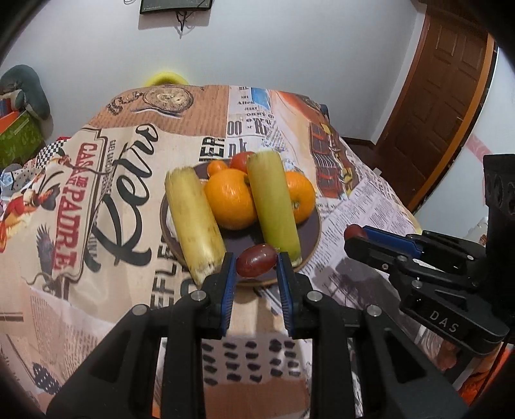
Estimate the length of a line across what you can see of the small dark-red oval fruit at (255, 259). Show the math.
True size ~ 1.8 cm
Edge pixels: (249, 247), (262, 273)
Size in pixels = sqrt((262 - 249)**2 + (273 - 247)**2) = 29 px
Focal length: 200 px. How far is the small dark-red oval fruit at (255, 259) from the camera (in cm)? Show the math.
Distance = focal length * true size / size in pixels = 200 * 1.8 / 29 = 12.4 cm
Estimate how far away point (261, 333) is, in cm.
15.4
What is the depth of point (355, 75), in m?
1.253
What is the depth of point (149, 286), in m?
0.160
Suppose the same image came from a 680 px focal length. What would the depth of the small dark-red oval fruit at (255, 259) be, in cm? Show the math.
Distance = focal length * true size / size in pixels = 680 * 1.8 / 29 = 42.2 cm
